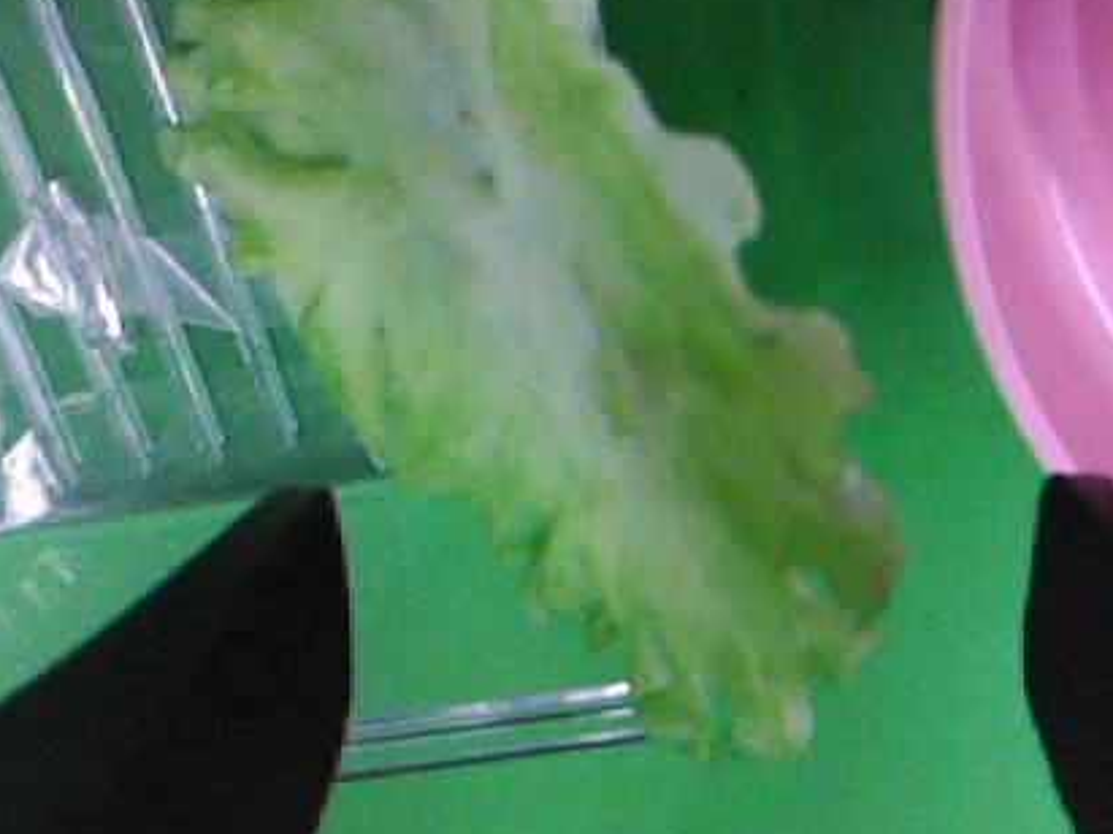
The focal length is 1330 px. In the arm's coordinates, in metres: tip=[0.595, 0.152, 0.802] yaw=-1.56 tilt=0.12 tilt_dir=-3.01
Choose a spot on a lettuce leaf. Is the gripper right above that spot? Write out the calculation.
Lettuce leaf: pixel (499, 250)
Going straight down, the gripper lands at: (680, 550)
Gap right in the image ≈ -0.020 m
Gap up in the image ≈ 0.009 m
Image right, in the arm's axes = (cos(yaw), sin(yaw)) = (cos(-1.56), sin(-1.56)) = (0.011, -1.000)
Image up, in the arm's axes = (-sin(yaw), cos(yaw)) = (1.000, 0.011)
Move = gap right × image right + gap up × image up = -0.020 × (0.011, -1.000) + 0.009 × (1.000, 0.011) = (0.009, 0.020) m
Goal = tip + move = (0.595, 0.152) + (0.009, 0.020) = (0.604, 0.172) m
Distance to move = √(0.009² + 0.020²) = 0.022 m
Lined up (within 0.02 m)? 0.022 ≥ 0.02, so no
